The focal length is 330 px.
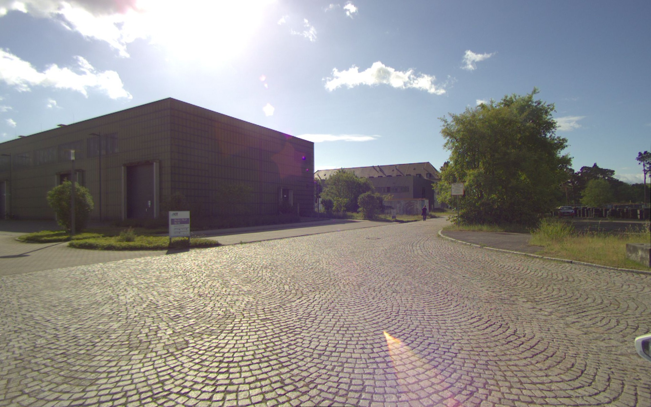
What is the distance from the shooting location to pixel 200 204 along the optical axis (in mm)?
25996

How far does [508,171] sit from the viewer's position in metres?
22.7

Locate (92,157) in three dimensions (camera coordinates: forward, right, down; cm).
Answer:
(3408, -2408, -477)

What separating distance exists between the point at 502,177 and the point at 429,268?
17.4 metres

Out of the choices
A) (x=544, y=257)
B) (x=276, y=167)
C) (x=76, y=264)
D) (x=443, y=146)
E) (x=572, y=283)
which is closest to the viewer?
(x=572, y=283)

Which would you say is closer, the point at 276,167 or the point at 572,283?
the point at 572,283

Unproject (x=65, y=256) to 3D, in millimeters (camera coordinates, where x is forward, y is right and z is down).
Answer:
(10115, -7950, 1471)

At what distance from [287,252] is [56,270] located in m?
6.07

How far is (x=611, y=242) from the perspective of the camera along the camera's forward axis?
11.2 m

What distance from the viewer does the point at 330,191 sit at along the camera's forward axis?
55699 millimetres

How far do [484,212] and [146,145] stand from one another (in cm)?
2789

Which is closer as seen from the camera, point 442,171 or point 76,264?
point 76,264

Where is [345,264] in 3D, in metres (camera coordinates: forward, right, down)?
(9.06, 0.47, 1.52)

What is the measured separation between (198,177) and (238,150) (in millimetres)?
5851

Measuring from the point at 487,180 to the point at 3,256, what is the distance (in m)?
23.9

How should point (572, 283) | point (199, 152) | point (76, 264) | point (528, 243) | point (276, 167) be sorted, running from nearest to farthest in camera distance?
1. point (572, 283)
2. point (76, 264)
3. point (528, 243)
4. point (199, 152)
5. point (276, 167)

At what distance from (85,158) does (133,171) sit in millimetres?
8092

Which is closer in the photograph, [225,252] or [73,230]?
[225,252]

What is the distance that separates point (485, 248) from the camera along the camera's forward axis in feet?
39.7

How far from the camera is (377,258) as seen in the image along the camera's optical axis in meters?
9.88

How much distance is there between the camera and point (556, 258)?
9.74 meters

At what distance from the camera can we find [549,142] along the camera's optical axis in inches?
1066

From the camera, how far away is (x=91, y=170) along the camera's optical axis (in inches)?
1342
